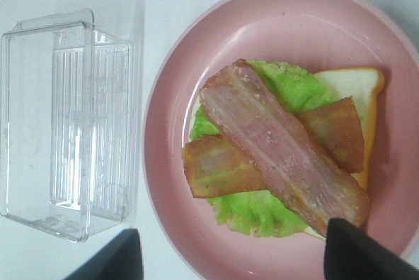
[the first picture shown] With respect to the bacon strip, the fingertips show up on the left side of the frame.
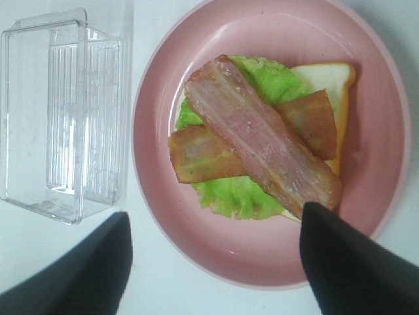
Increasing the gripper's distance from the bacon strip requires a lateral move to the left.
